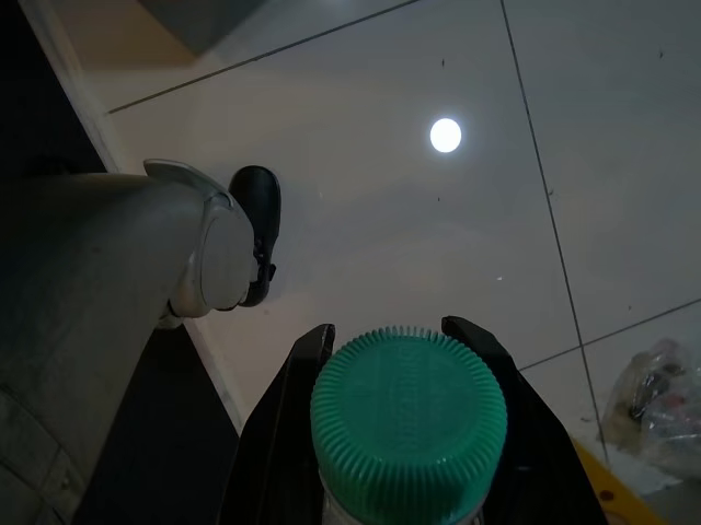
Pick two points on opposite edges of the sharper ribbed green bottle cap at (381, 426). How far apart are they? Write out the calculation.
True size ~ 2.9 cm
Opposite edges: (312, 426), (505, 426)
Size in pixels = 505 - 312 = 193 px
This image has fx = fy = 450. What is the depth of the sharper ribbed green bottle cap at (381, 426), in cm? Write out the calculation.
Distance from the camera = focal length * true size / size in pixels = 450 * 2.9 / 193 = 6.8 cm
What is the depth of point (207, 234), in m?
0.25
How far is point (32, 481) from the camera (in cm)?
10.2
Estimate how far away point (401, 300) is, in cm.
65.7
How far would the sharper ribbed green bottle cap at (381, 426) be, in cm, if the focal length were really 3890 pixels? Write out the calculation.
Distance from the camera = focal length * true size / size in pixels = 3890 * 2.9 / 193 = 58.5 cm
